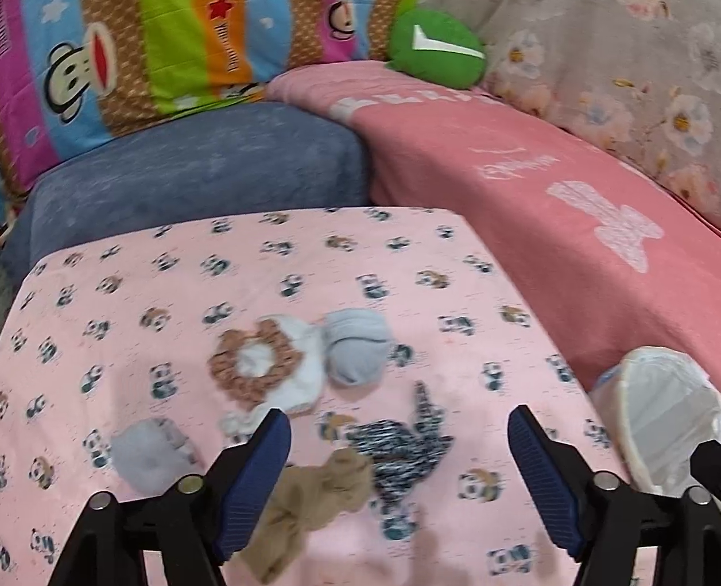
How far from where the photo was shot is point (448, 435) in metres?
0.258

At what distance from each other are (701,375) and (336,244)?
1.720ft

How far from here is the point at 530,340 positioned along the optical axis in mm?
338

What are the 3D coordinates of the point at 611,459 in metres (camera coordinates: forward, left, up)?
(0.239, -0.230, -0.153)

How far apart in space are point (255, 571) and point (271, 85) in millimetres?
1058

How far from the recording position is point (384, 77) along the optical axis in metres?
0.927

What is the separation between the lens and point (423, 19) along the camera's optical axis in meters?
0.937

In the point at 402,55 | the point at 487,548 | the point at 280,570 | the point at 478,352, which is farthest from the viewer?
the point at 402,55

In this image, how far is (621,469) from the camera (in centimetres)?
23.0

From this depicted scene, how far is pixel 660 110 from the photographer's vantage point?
0.617m

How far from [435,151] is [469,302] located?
1.119 feet

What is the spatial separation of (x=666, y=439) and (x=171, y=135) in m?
1.123

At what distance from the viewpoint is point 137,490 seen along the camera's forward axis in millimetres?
195

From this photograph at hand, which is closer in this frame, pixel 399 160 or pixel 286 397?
pixel 286 397

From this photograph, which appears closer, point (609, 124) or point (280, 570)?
point (280, 570)

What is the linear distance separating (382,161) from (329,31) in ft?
1.765

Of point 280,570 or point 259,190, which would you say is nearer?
point 280,570

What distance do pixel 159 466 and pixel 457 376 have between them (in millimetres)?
252

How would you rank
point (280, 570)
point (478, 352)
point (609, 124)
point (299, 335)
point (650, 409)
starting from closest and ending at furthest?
point (280, 570)
point (299, 335)
point (478, 352)
point (650, 409)
point (609, 124)

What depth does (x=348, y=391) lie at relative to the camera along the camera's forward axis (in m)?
0.281

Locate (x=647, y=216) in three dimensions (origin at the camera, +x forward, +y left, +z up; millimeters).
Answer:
(550, -594, 178)

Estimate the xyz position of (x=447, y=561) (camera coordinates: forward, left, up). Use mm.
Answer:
(186, -55, -184)

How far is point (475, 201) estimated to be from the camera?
54.3cm
